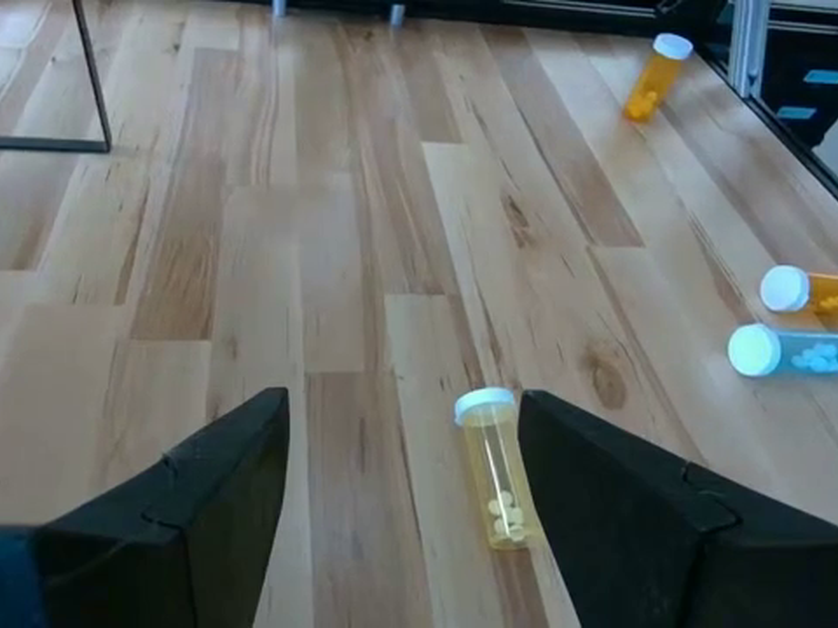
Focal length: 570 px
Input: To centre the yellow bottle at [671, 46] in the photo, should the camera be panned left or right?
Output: right
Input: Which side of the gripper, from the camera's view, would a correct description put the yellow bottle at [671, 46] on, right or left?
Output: right
